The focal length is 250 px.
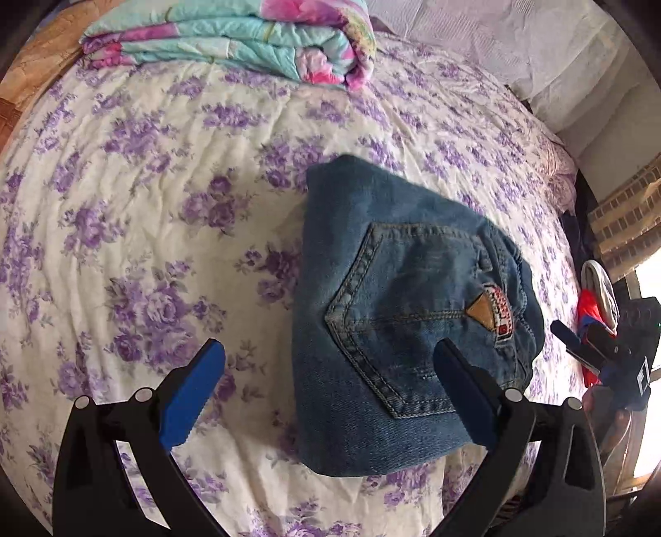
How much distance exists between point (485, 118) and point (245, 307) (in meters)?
0.71

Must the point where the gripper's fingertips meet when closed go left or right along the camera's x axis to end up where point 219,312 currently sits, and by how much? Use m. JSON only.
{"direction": "left", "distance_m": 0.064}

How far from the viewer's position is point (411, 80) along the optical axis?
423 mm

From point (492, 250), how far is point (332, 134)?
0.18 meters

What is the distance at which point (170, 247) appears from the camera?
0.460 ft

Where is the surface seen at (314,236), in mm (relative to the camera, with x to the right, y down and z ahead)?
(-7, -19, 137)

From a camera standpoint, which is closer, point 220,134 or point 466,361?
point 466,361

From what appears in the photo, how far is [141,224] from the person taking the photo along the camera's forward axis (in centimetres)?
13.6

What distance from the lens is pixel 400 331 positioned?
0.393 ft

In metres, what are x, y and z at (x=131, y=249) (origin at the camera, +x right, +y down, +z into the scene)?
(-0.127, -0.014, 0.128)

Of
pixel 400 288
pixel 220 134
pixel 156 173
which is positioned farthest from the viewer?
pixel 220 134

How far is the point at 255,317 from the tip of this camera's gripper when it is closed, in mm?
46

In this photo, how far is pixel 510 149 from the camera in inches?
19.59

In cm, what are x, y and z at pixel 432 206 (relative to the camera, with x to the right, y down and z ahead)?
(6.8, -4.3, 15.4)

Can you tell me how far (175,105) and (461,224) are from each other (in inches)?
10.80

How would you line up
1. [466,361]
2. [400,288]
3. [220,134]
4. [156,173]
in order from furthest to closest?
[220,134], [156,173], [400,288], [466,361]

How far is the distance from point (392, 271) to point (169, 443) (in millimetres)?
126

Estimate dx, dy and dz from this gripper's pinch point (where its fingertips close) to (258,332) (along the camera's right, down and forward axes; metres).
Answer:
(-0.041, 0.001, 0.013)

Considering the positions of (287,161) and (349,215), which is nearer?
(349,215)

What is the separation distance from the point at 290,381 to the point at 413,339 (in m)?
0.07

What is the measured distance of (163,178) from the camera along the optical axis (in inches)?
5.95

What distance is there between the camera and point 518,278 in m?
0.18

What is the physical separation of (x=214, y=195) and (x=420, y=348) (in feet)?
0.54

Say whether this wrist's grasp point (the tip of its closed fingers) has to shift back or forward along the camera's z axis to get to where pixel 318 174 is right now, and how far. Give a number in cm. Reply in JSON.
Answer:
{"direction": "forward", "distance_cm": 2.3}

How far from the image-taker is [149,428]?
0.155 feet

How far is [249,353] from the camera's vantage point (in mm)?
137
